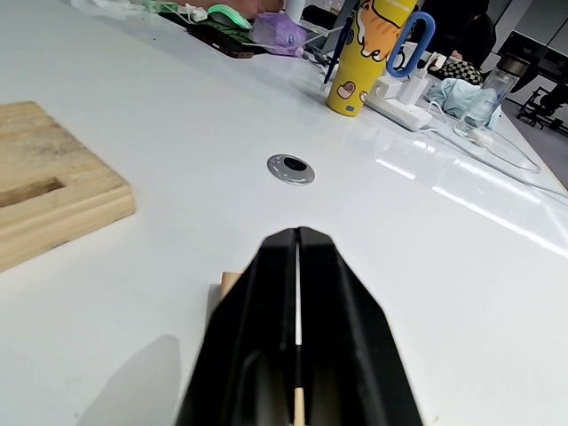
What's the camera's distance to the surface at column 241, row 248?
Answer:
206 millimetres
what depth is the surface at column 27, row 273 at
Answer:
148 millimetres
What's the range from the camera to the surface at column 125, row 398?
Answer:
124 millimetres
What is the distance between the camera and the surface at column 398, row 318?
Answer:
207 millimetres
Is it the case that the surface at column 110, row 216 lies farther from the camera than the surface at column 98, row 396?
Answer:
Yes
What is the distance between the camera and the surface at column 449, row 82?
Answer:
810 millimetres
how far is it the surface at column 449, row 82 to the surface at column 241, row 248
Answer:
912 millimetres
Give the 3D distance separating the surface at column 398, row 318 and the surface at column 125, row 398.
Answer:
179 millimetres
